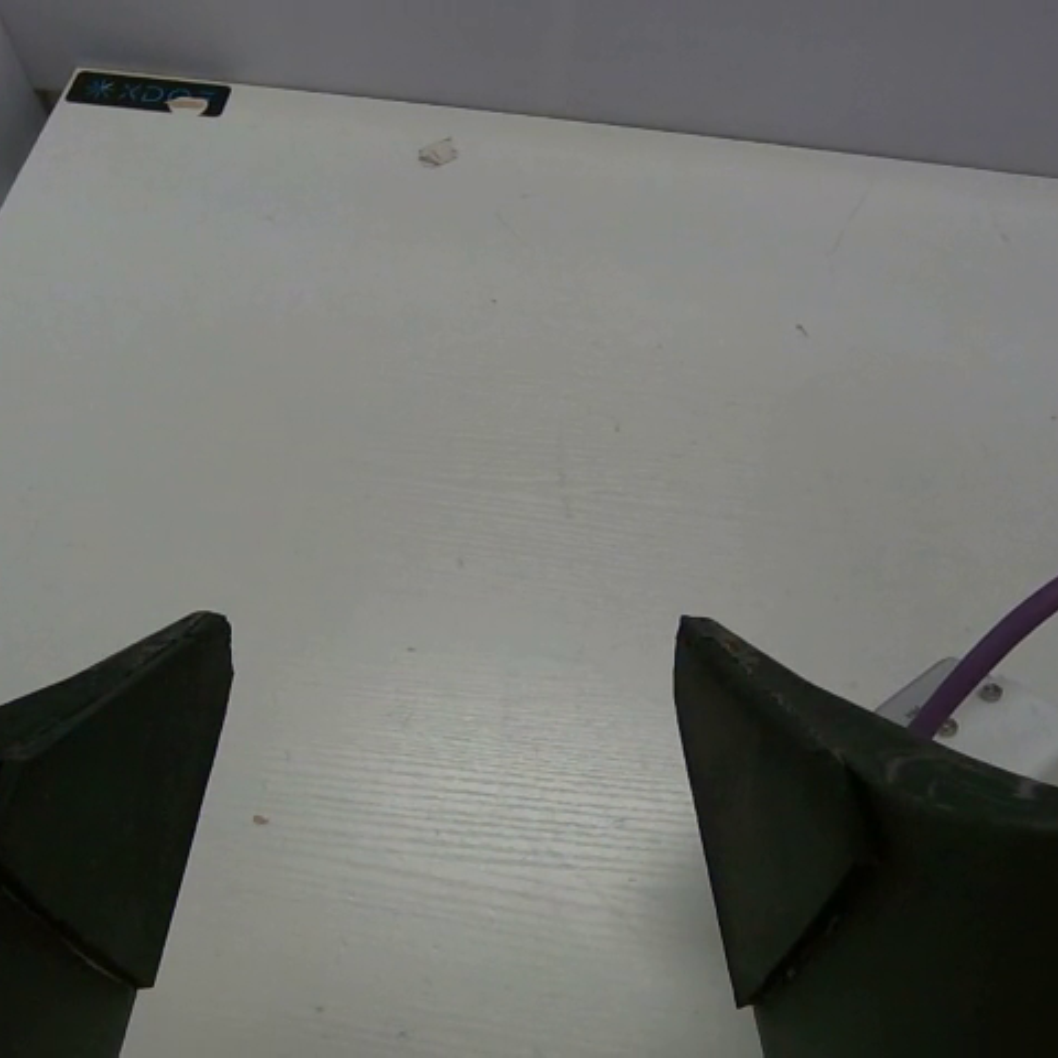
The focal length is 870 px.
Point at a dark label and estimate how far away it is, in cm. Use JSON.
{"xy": [106, 89], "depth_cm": 60.9}
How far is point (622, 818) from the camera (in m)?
0.383
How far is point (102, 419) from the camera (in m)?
0.475
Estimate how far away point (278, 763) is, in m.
0.389
